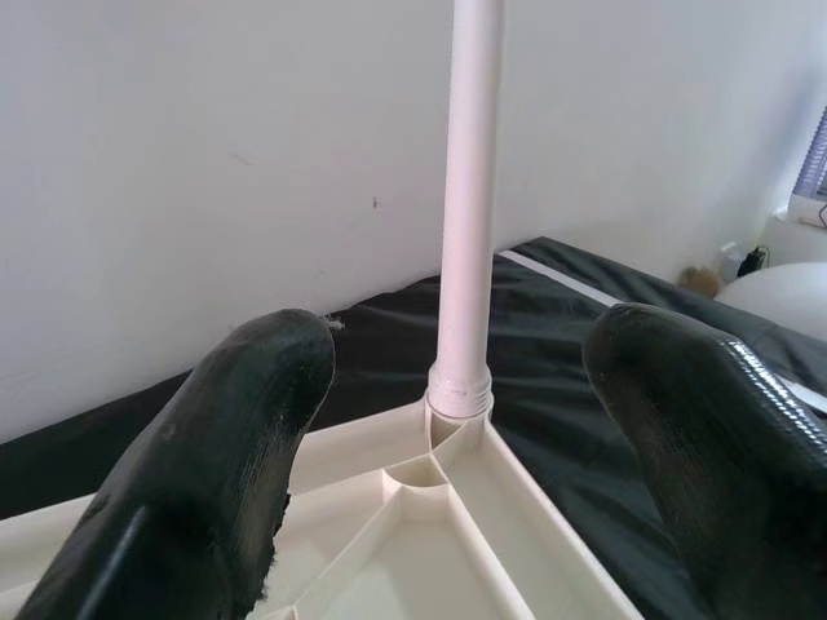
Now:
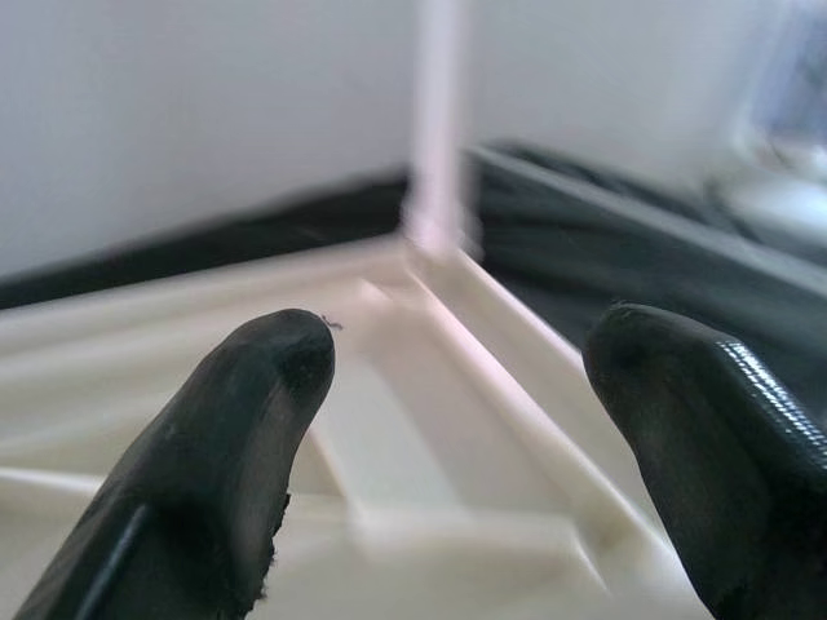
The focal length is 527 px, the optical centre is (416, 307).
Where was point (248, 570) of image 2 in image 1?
on the gripper
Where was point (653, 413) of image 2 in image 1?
on the gripper
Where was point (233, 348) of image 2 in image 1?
on the gripper
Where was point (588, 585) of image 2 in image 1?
out of view
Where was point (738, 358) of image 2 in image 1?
on the gripper
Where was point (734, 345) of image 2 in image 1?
on the gripper
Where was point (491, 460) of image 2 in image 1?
out of view
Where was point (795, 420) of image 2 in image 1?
on the gripper
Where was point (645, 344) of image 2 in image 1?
on the gripper
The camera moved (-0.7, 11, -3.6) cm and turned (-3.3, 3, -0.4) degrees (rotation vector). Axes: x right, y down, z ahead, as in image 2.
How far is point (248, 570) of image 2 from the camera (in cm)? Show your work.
Same point in image 1: it moves with the camera, so can't triangulate
Depth by eye: about 6.5 cm
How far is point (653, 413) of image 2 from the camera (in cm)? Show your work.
Same point in image 1: it moves with the camera, so can't triangulate
Depth by eye: about 7.8 cm
